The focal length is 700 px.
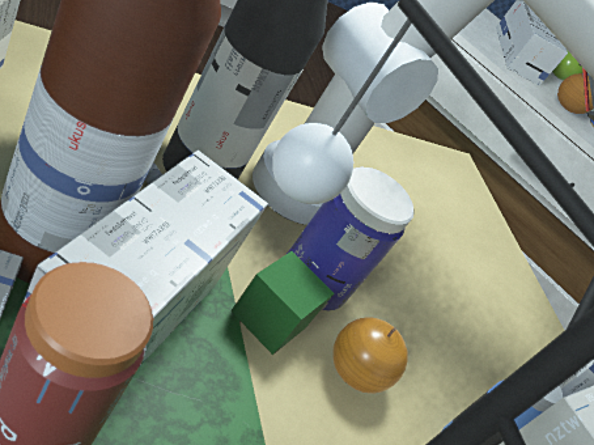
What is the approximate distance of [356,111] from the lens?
2.069ft

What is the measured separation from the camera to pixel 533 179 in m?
1.30

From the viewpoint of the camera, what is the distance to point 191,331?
54.5cm

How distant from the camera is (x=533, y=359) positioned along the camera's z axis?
305 millimetres

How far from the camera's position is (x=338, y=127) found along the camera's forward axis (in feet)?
1.16

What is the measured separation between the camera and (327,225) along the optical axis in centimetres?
57.8

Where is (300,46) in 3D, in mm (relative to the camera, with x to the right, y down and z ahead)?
(2, -141, 559)

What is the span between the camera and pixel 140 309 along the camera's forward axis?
34.2 centimetres

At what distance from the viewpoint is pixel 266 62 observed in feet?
1.85

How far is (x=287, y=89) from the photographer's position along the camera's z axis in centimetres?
59.7
